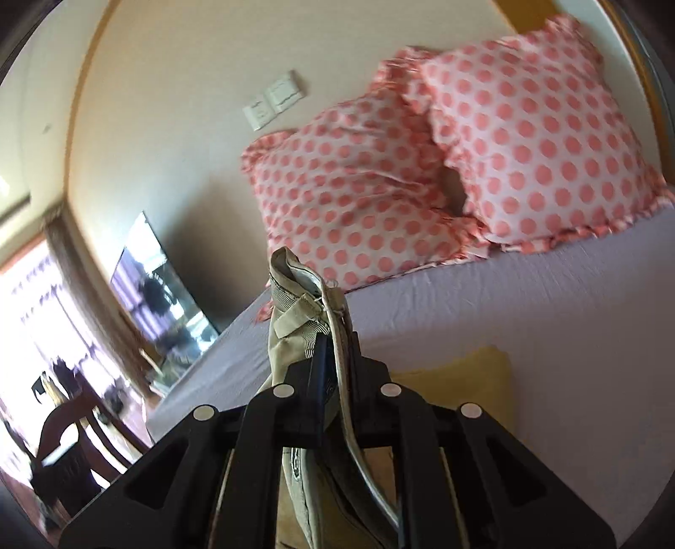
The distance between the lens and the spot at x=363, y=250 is 47.6 centimetres.
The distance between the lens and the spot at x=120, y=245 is 136.7 centimetres.
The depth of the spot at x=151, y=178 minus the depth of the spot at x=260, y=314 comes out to 23.7 centimetres.
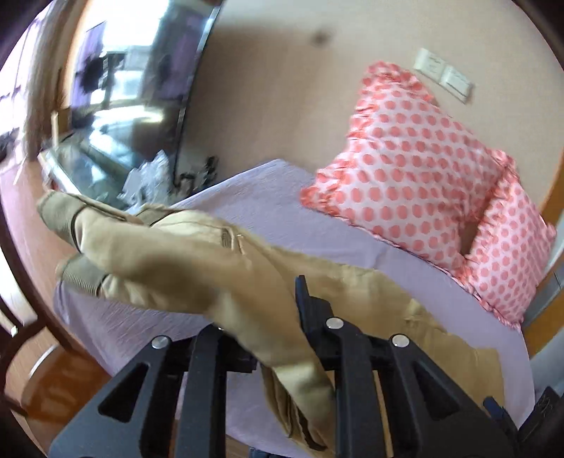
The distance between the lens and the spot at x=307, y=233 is 35.6 centimetres.
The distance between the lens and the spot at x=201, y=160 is 76.8 centimetres.
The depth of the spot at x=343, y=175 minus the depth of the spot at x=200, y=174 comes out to -28.4 centimetres.
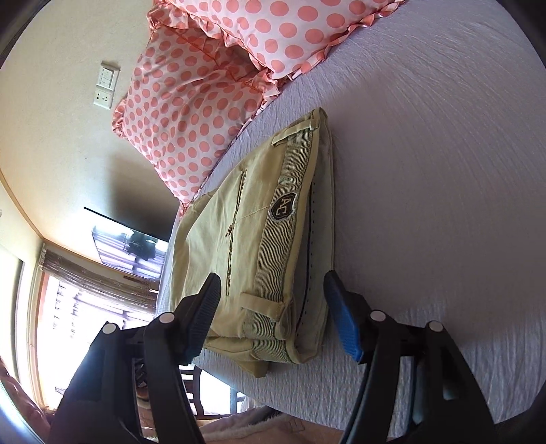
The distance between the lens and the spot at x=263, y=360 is 14.1 centimetres.
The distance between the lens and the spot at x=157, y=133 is 48.6 centimetres.
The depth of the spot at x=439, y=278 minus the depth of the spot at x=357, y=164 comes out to -6.8 centimetres.
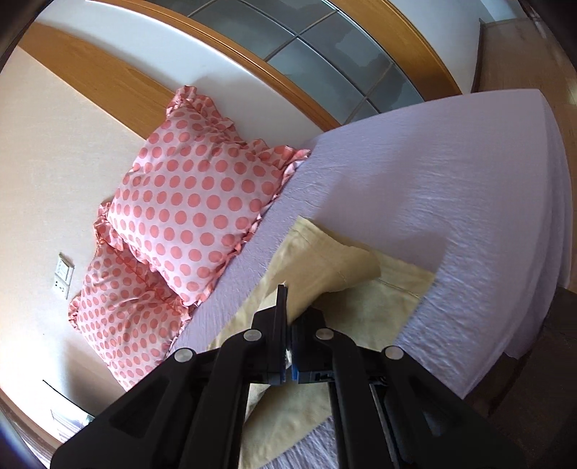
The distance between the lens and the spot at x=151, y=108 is 49.1 centimetres.
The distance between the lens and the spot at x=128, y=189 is 44.0 centimetres.
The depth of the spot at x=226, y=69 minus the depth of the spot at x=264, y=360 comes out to 46.5 centimetres.
